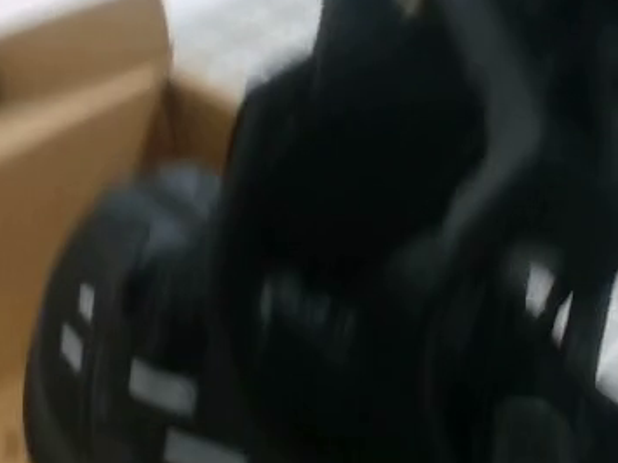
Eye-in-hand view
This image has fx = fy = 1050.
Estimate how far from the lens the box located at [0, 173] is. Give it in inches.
Approximately 18.2 inches.
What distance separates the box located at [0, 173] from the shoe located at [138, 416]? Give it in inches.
Approximately 10.8 inches.
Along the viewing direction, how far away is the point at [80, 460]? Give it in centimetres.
Approximately 23.6 centimetres.
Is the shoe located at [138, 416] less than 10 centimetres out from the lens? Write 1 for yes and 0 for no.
0
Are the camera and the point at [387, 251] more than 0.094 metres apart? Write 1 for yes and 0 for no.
1
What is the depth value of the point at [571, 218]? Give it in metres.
Approximately 0.118 metres.
